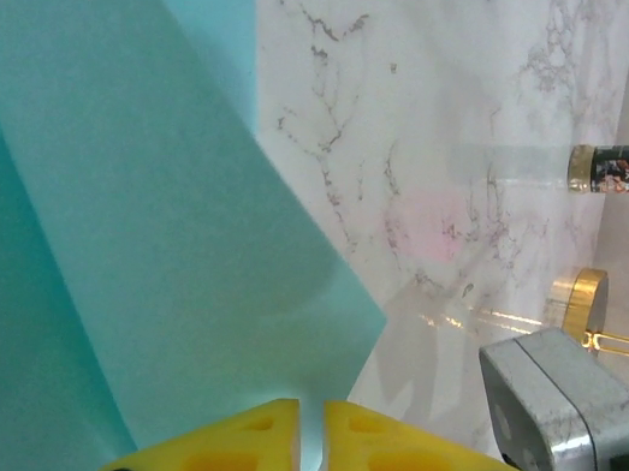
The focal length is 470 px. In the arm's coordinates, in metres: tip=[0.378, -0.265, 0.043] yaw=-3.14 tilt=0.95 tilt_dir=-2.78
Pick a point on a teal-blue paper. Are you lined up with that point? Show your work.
Teal-blue paper: pixel (219, 304)
Spot straight below the gripper: (210, 382)
Error right in the image ≈ 0.004 m
Error up in the image ≈ 0.019 m
Image right, in the arm's axes = (cos(yaw), sin(yaw)) = (cos(-3.14), sin(-3.14)) = (-1.000, -0.002)
Image up, in the arm's axes = (-sin(yaw), cos(yaw)) = (0.002, -1.000)
Move = error right × image right + error up × image up = 0.004 × (-1.000, -0.002) + 0.019 × (0.002, -1.000) = (-0.004, -0.019) m
Target = tip + move = (0.378, -0.265) + (-0.004, -0.019) = (0.374, -0.284) m
Distance to move = √((-0.004)² + (-0.019)²) = 0.019 m
Lined up (within 0.02 m)? 0.019 < 0.02, so yes
